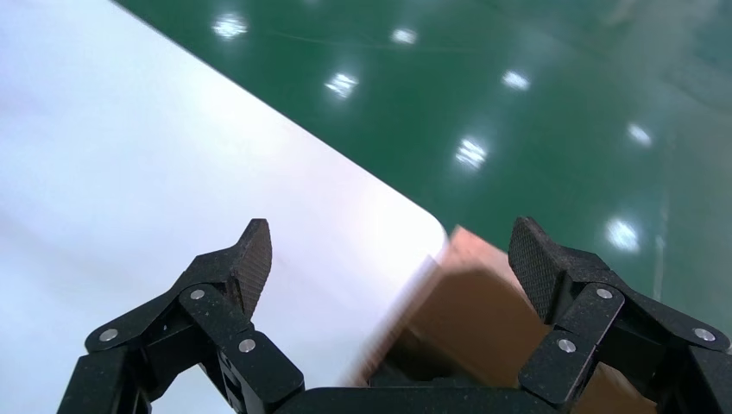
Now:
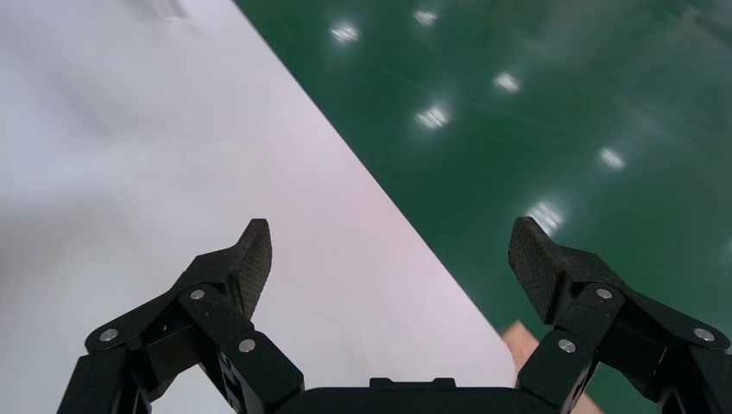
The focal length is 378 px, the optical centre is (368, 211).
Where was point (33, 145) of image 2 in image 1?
out of view
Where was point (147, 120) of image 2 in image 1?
out of view
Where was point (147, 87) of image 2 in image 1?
out of view
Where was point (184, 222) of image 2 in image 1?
[59, 187]
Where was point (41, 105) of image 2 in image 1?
out of view
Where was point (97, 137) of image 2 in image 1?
out of view
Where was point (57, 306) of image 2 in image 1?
out of view
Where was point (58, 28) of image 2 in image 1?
out of view
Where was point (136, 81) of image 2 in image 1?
out of view
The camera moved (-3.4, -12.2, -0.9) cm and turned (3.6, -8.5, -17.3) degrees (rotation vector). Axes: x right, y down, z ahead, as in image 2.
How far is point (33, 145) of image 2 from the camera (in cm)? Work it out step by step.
Match in image 1: out of view, so can't triangulate
Estimated depth ≈ 56.4 cm
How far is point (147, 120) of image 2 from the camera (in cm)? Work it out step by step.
Match in image 1: out of view, so can't triangulate
Estimated depth ≈ 62.6 cm
